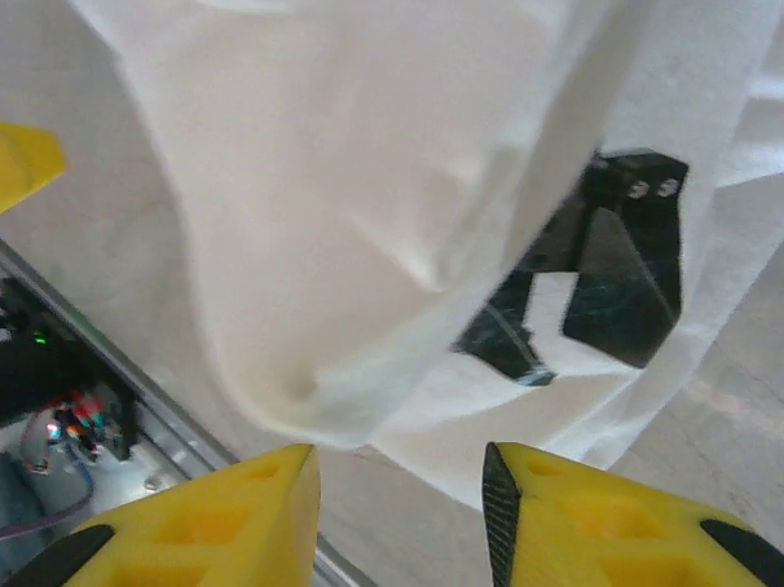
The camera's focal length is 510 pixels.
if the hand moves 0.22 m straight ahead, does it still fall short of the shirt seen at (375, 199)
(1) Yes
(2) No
(2)
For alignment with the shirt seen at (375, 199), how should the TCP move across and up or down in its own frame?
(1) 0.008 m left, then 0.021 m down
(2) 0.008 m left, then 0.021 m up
(2)
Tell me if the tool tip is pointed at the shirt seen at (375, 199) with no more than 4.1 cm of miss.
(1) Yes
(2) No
(1)
